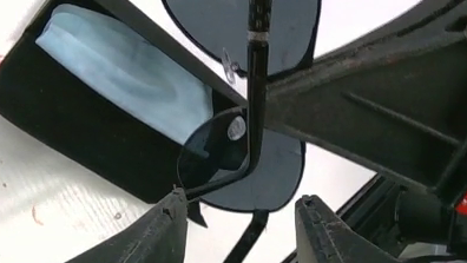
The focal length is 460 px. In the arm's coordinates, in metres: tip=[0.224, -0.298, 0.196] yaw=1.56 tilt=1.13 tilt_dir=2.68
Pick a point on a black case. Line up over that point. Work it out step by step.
Black case: pixel (31, 91)
Spot straight below the gripper: (54, 195)
Gap right in the picture ≈ -0.022 m
Gap up in the picture ≈ 0.058 m
Picture right, in the arm's axes = (cos(yaw), sin(yaw)) = (cos(1.56), sin(1.56)) = (0.011, 1.000)
Picture up, in the arm's axes = (-sin(yaw), cos(yaw)) = (-1.000, 0.011)
Move = gap right · picture right + gap up · picture up = -0.022 · (0.011, 1.000) + 0.058 · (-1.000, 0.011) = (-0.058, -0.021) m
Target = tip + move = (0.224, -0.298) + (-0.058, -0.021) = (0.166, -0.319) m
Distance to move = √((-0.058)² + (-0.021)²) = 0.062 m
Lined up before moving (within 0.02 m)? 0.062 ≥ 0.02, so no
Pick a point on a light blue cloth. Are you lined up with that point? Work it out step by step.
Light blue cloth: pixel (97, 47)
Spot straight below the gripper: (54, 195)
Gap right in the picture ≈ 0.019 m
Gap up in the picture ≈ 0.092 m
Picture right, in the arm's axes = (cos(yaw), sin(yaw)) = (cos(1.56), sin(1.56)) = (0.011, 1.000)
Picture up, in the arm's axes = (-sin(yaw), cos(yaw)) = (-1.000, 0.011)
Move = gap right · picture right + gap up · picture up = 0.019 · (0.011, 1.000) + 0.092 · (-1.000, 0.011) = (-0.092, 0.020) m
Target = tip + move = (0.224, -0.298) + (-0.092, 0.020) = (0.132, -0.278) m
Distance to move = √((-0.092)² + 0.020²) = 0.094 m
Lined up (within 0.02 m)? 0.094 ≥ 0.02, so no
